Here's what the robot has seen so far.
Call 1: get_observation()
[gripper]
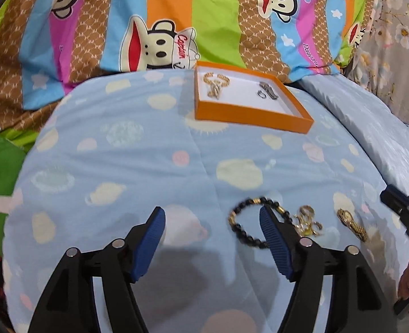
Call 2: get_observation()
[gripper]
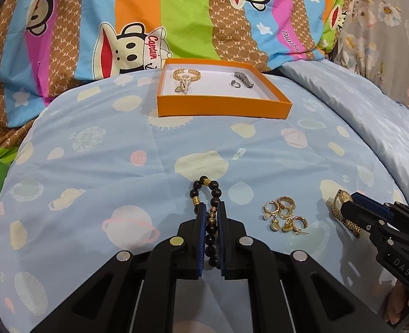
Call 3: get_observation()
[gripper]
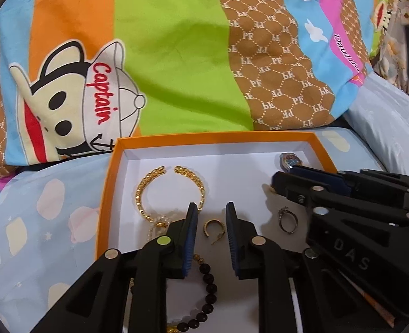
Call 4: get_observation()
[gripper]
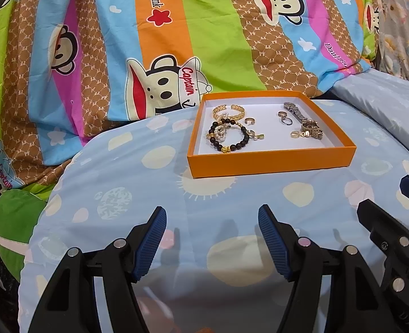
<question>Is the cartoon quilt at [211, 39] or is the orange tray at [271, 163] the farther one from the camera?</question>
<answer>the cartoon quilt</answer>
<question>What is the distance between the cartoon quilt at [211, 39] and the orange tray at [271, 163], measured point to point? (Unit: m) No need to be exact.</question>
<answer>0.37 m</answer>
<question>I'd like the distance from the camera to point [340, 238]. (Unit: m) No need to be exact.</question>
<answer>0.11 m</answer>
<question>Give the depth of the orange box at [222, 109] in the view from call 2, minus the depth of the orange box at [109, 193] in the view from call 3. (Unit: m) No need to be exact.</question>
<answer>0.11 m</answer>
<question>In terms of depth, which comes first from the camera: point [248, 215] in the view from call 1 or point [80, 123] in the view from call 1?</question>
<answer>point [248, 215] in the view from call 1</answer>
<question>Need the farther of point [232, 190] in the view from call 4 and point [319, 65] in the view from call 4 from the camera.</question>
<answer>point [319, 65] in the view from call 4</answer>
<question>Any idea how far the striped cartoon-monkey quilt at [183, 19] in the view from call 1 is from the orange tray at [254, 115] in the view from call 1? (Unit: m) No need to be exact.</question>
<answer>0.36 m</answer>
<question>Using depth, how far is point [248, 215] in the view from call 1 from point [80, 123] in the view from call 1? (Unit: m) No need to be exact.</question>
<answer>0.27 m</answer>
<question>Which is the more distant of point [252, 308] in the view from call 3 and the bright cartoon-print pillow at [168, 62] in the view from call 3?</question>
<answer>the bright cartoon-print pillow at [168, 62] in the view from call 3</answer>
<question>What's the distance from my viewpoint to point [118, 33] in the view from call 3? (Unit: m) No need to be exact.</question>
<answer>0.15 m</answer>
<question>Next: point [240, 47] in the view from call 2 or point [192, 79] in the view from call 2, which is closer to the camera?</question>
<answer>point [192, 79] in the view from call 2</answer>
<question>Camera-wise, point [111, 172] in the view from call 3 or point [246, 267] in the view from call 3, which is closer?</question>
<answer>point [246, 267] in the view from call 3</answer>
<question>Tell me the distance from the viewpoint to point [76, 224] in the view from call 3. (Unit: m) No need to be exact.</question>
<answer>0.12 m</answer>
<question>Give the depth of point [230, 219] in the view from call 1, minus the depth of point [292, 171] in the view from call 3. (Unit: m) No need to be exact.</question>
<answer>0.02 m</answer>
